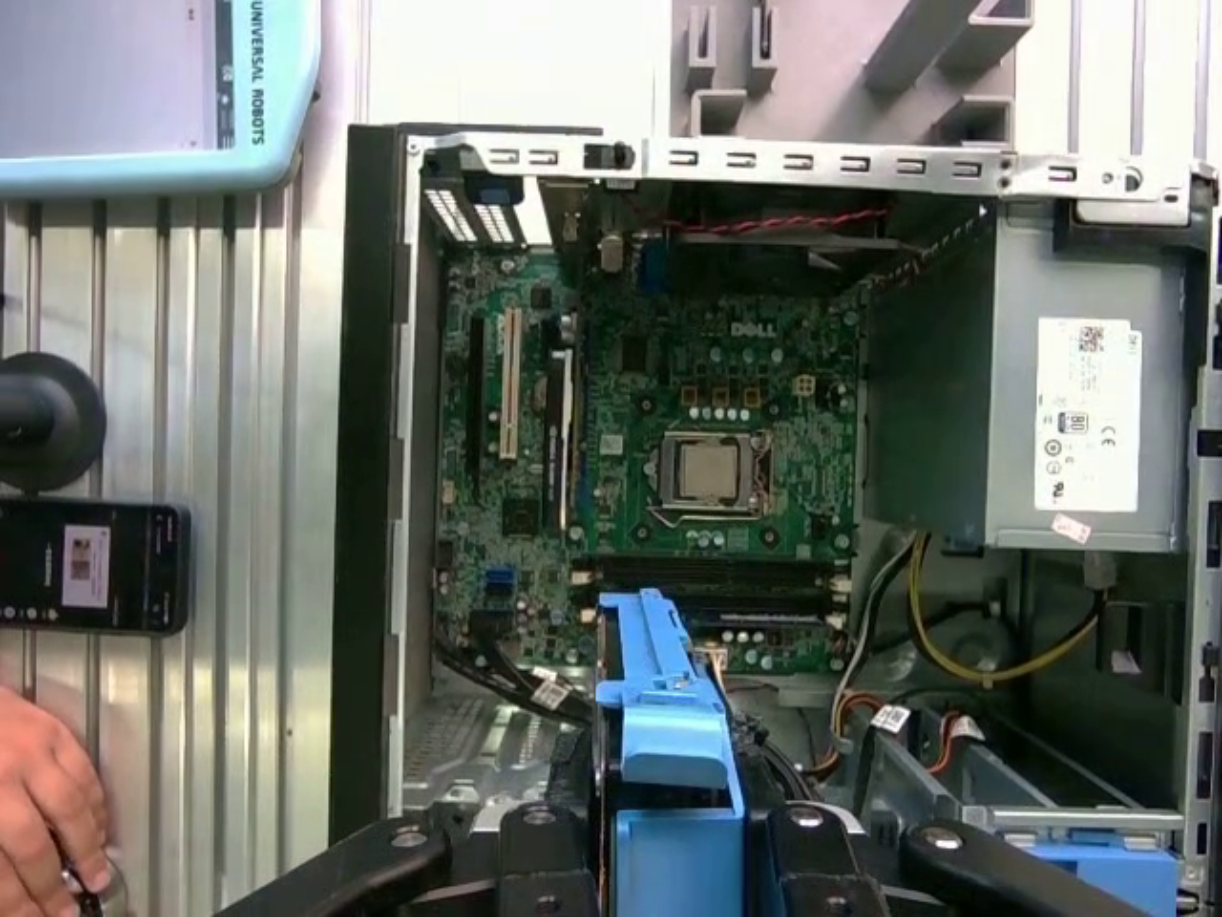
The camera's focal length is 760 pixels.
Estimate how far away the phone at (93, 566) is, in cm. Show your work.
Actual size ≈ 7.8 cm
Endpoints: (91, 630), (97, 500)
Apparent size = sqrt((97 - 91)^2 + (630 - 500)^2) = 130 px
Distance from the camera = focal length * actual size / apparent size = 760 * 7.8 / 130 = 45.6 cm
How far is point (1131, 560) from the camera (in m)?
0.351
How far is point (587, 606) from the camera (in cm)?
42.8
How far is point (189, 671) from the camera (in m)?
0.462
